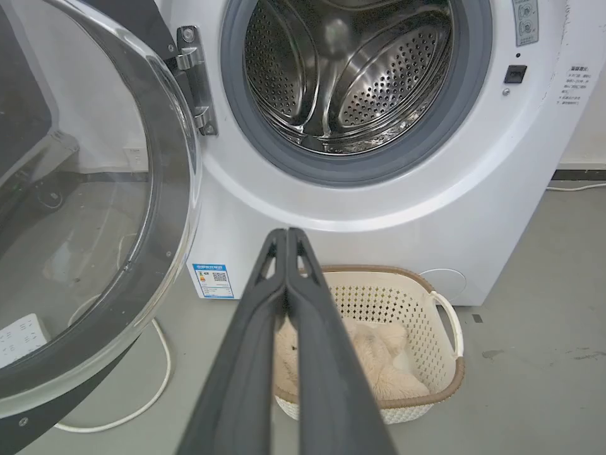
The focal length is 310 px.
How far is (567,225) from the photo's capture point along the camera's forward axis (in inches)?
34.39

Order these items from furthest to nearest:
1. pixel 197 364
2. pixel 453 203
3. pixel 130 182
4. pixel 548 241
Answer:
pixel 548 241, pixel 197 364, pixel 453 203, pixel 130 182

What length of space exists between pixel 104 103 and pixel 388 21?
1.926 feet

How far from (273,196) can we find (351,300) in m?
0.254

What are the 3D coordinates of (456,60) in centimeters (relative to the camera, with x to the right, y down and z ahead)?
(19.8, -21.5, 40.0)

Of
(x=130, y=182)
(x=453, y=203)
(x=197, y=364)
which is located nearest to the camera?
(x=130, y=182)

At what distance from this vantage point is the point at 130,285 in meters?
0.338

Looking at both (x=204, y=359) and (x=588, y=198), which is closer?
(x=204, y=359)

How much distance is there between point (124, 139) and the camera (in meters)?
0.304

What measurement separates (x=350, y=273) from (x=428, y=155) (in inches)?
9.44

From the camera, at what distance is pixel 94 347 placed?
0.272 meters

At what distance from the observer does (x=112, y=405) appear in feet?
1.724

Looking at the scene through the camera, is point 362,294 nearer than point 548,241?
Yes

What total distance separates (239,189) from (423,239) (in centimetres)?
32.2

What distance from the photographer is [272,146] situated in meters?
0.468

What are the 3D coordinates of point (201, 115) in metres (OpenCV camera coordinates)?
(-0.137, -0.151, 0.415)

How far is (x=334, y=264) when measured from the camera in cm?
57.2

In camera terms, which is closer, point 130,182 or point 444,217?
point 130,182

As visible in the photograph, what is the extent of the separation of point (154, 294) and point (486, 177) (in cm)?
47.7

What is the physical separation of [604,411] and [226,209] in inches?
29.46

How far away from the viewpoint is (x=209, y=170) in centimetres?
47.4

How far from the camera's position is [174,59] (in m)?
0.360

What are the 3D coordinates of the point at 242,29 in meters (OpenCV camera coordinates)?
(-0.075, -0.245, 0.381)
